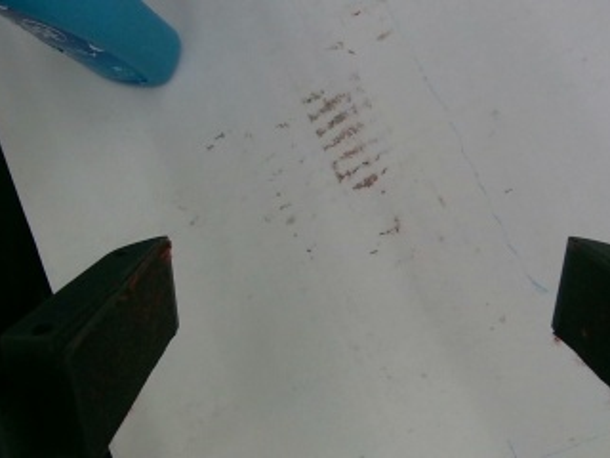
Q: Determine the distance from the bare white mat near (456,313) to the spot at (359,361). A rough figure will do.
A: 0.08 metres
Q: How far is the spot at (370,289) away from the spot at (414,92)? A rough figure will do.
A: 0.15 metres
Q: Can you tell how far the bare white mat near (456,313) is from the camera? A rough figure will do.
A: 0.30 metres
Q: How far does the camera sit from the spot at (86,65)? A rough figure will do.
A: 0.34 metres
